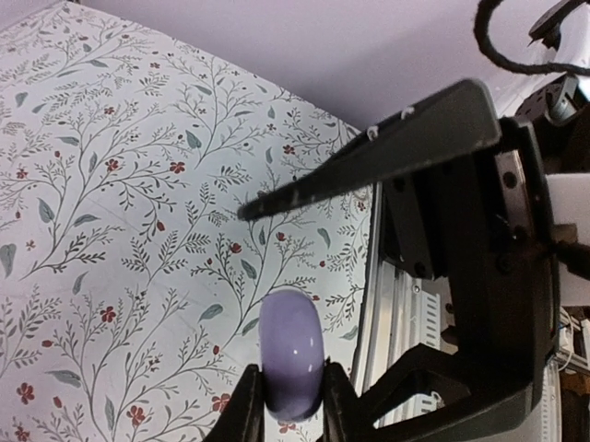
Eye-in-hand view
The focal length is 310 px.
closest to lens, point (392, 234) or point (102, 184): point (102, 184)
point (389, 307) z distance from camera (meters): 0.362
point (465, 24) camera distance (meters): 0.397
